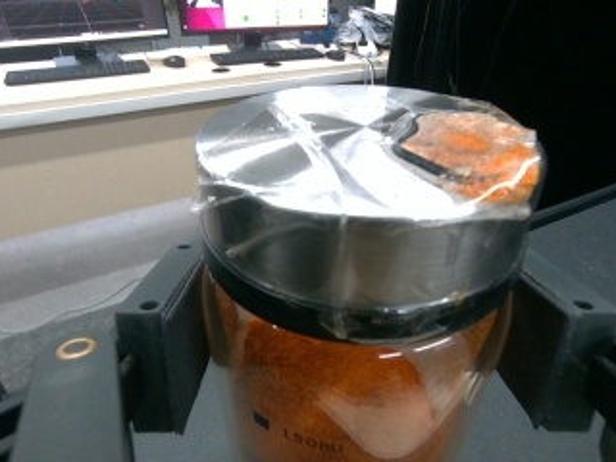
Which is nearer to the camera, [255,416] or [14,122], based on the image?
[255,416]

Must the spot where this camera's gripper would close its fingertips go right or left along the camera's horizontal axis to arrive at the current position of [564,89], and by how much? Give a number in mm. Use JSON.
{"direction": "right", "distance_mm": 635}

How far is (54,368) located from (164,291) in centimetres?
2.2

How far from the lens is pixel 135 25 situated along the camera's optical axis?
1.544 m

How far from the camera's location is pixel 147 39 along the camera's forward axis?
5.229ft

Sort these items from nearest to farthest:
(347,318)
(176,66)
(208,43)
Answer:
(347,318) < (176,66) < (208,43)

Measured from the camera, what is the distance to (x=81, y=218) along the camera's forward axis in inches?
54.65

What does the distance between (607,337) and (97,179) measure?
148.9 cm

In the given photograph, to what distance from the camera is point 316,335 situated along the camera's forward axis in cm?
6.6

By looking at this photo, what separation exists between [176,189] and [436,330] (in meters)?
1.547

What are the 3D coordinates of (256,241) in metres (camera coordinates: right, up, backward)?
(-0.008, -0.002, -0.064)

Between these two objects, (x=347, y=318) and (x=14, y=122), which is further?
(x=14, y=122)

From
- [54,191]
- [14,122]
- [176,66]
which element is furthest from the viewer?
[176,66]

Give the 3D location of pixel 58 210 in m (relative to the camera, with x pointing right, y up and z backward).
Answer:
(-0.797, 0.064, -1.334)

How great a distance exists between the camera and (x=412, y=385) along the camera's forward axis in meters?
0.070

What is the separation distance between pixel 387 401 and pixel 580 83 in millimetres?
1202

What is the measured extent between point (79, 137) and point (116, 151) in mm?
112

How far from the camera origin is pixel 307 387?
0.071m

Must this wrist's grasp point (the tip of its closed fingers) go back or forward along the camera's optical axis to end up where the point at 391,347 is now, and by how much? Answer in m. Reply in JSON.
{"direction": "back", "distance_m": 0.048}

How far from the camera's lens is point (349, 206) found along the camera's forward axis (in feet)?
0.193

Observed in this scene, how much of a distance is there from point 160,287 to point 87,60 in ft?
5.852

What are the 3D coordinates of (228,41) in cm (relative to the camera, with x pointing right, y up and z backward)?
(-33.7, 80.1, -176.4)

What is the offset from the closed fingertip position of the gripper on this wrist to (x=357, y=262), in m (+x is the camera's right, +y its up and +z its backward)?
(-0.003, 0.003, 0.053)

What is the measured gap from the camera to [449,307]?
0.065m

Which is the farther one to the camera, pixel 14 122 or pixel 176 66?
pixel 176 66

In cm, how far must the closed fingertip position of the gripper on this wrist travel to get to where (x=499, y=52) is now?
125.6

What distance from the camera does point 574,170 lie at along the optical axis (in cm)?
107.8
